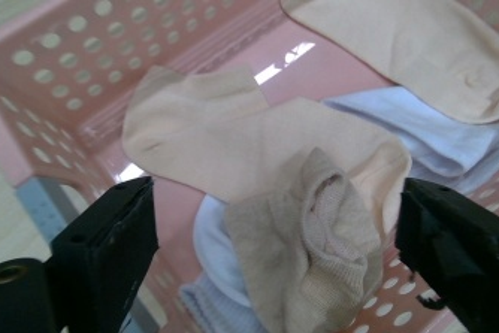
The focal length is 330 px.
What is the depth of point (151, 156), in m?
0.210
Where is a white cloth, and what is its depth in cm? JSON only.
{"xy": [459, 151], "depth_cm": 18.2}
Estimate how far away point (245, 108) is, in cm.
21.8
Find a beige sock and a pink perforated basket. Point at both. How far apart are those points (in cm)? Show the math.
Beige sock: at (301, 227), depth ≈ 15.5 cm
Pink perforated basket: at (50, 73), depth ≈ 16.9 cm
Gap in the image plane ≈ 15.1 cm
Depth gap = 16.9 - 15.5 = 1.4 cm
Total distance = sqrt(gap in the image plane^2 + depth gap^2) = sqrt(15.1^2 + 1.4^2) = 15.2 cm
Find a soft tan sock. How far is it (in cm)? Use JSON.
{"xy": [422, 41], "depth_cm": 23.2}
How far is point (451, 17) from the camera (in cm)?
23.3
